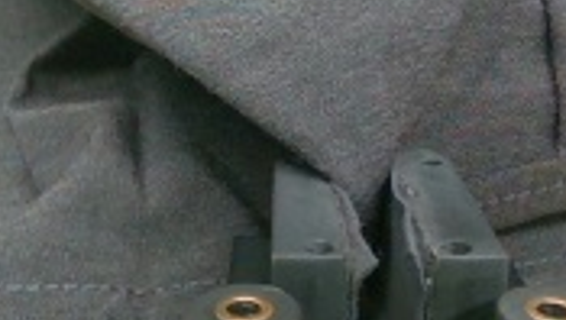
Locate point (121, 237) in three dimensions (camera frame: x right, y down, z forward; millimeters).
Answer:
(-27, 13, 117)

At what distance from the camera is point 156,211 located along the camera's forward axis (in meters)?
0.119

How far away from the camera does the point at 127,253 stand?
0.379 feet

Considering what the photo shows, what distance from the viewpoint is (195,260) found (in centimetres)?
11.6

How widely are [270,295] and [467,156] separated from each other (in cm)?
6.1

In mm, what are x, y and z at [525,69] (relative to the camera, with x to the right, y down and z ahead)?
(43, -16, 124)

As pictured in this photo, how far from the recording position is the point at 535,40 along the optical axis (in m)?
0.125

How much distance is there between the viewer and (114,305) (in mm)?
110

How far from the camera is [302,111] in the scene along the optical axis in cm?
10.2

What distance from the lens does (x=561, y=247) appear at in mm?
132

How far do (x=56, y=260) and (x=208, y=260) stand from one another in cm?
2.4

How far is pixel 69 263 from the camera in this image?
114 mm

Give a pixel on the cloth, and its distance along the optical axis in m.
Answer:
[515,8], 0.122 m
